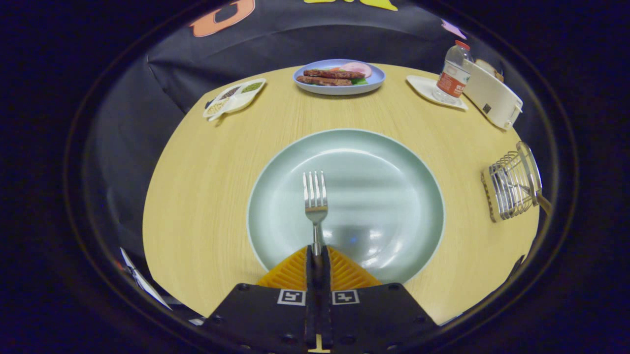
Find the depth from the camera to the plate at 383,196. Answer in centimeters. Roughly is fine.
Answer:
16 cm.
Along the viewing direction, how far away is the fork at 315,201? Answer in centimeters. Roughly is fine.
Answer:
17 cm.
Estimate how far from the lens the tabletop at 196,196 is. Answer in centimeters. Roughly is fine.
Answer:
20 cm.
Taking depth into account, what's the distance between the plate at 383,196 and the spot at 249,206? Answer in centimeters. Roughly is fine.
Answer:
14 cm.
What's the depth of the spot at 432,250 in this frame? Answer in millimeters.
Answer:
106 mm.
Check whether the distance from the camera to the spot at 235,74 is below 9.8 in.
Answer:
No.
